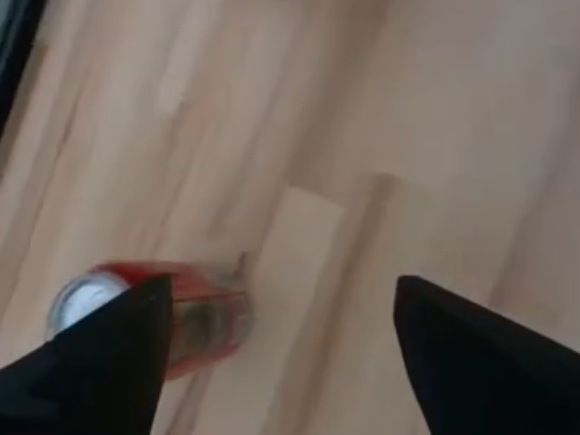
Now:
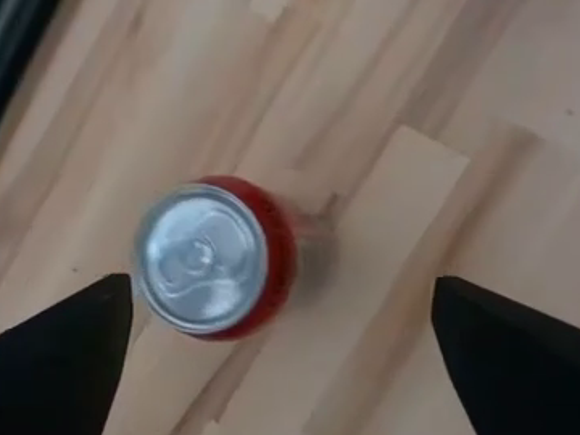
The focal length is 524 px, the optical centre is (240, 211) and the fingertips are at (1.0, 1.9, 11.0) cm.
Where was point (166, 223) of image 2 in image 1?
[69, 309]
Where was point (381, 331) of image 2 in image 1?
[298, 365]
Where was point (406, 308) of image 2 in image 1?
[316, 342]
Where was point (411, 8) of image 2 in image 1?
[281, 85]
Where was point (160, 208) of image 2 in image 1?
[64, 298]
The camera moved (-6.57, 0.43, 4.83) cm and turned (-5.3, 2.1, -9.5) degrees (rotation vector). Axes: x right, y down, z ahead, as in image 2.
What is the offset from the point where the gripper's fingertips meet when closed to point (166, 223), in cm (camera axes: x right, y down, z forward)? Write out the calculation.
Same point in image 1: (69, 309)
Lens distortion: small
With the camera's turn undone = (69, 309) rotated by (5.3, -2.1, 9.5) degrees = (40, 230)
Disparity in x = 40 - 166 = -126 px
Pixels from centre = 40 - 240 = -200 px
Depth = (focal length * move right - pixels from centre * move ahead) / disparity = (524 * (-6.57) - (-200) * 4.83) / (-126) = (-3442.68 - (-966)) / (-126) = -2476.68 / (-126) = 19.7 cm
Right of the camera = (x - centre x) * depth / focal length = (166 - 240) * 19.7 / 524 = -2.8 cm
Down from the camera = (y - centre y) * depth / focal length = (223 - 211) * 19.7 / 524 = 0.5 cm
Offset = (right, down, depth) - fingertips = (-2.8, 0.5, 19.7) - (1.0, 1.9, 11.0) = (-3.8, -1.4, 8.7) cm
Between the fingers? no
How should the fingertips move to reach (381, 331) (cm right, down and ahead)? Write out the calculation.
Same point in image 1: (298, 365)
Lens distortion: small
With the camera's turn undone = (298, 365) rotated by (5.3, -2.1, 9.5) degrees = (256, 319)
Disparity in x = 256 - 381 = -125 px
Pixels from centre = 256 - 240 = 16 px
Depth = (focal length * move right - pixels from centre * move ahead) / disparity = (524 * (-6.57) - 16 * 4.83) / (-125) = (-3442.68 - 77.28) / (-125) = -3519.96 / (-125) = 28.2 cm
Right of the camera = (x - centre x) * depth / focal length = (381 - 240) * 28.2 / 524 = 7.6 cm
Down from the camera = (y - centre y) * depth / focal length = (331 - 211) * 28.2 / 524 = 6.5 cm
Offset = (right, down, depth) - fingertips = (7.6, 6.5, 28.2) - (1.0, 1.9, 11.0) = (6.6, 4.6, 17.2) cm
Between the fingers? no
